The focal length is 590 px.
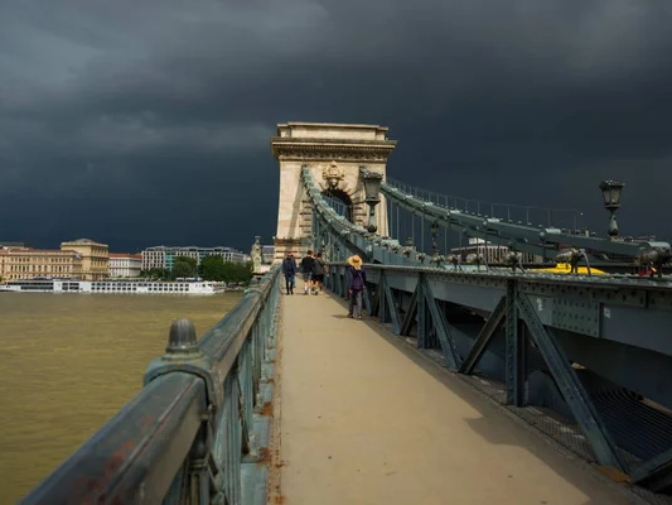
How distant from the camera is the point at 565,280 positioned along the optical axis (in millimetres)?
3725

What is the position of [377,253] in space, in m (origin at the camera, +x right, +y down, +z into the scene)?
(0.96, 0.01, 13.63)

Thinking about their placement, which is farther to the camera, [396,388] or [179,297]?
[179,297]

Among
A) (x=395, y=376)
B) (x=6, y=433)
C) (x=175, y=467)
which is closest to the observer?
(x=175, y=467)

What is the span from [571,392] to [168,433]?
3229mm

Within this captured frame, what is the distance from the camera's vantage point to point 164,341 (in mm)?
23128

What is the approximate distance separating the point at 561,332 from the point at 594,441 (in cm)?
148

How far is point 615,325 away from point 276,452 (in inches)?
80.8

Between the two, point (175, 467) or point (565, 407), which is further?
point (565, 407)

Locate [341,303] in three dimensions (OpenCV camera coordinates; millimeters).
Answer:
(116, 1197, 13816)

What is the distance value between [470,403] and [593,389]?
112 cm

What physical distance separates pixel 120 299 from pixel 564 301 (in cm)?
6536

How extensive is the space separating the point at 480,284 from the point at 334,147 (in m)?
28.2

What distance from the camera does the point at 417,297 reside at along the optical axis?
748cm

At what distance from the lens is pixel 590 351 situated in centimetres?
414

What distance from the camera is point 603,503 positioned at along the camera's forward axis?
2761 millimetres

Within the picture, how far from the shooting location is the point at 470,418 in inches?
165

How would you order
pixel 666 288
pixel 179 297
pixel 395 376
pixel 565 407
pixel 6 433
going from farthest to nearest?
pixel 179 297, pixel 6 433, pixel 395 376, pixel 565 407, pixel 666 288

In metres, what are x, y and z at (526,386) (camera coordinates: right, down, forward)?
(1.47, 1.04, 4.58)

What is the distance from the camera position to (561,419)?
4194 mm

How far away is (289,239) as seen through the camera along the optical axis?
31.6 metres

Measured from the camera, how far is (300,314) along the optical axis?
11038 mm
